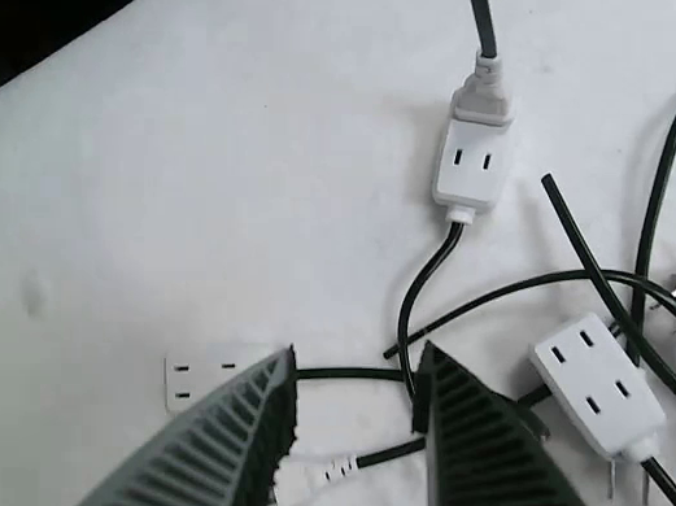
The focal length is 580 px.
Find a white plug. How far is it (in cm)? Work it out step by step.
Location: (583, 363)
Edge pixels: (570, 417), (639, 370)
Apparent span = √((639 − 570)² + (417 − 370)²) = 83 px
Actual span ≈ 3.0 cm
Depth = focal length × actual span / apparent span = 580 × 3.0 / 83 = 21.0 cm
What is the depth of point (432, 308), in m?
0.260
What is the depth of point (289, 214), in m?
0.281
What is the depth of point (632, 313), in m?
0.240
